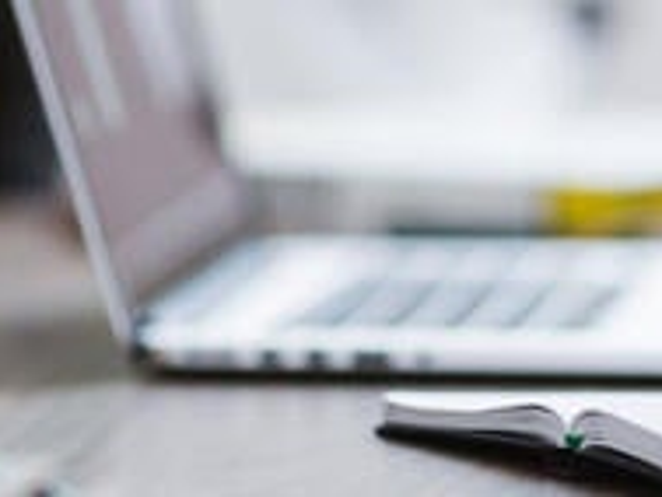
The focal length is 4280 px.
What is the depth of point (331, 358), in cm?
105.4
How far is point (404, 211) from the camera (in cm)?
145.4
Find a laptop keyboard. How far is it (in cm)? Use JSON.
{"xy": [478, 288], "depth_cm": 117.5}
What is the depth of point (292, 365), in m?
1.059
